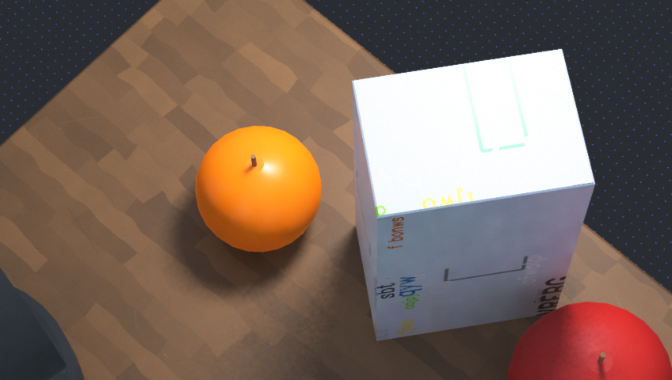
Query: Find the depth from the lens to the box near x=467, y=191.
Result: 68.2 cm
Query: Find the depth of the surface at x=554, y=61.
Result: 70.6 cm
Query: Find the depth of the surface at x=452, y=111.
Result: 69.7 cm
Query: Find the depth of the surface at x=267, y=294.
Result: 84.2 cm
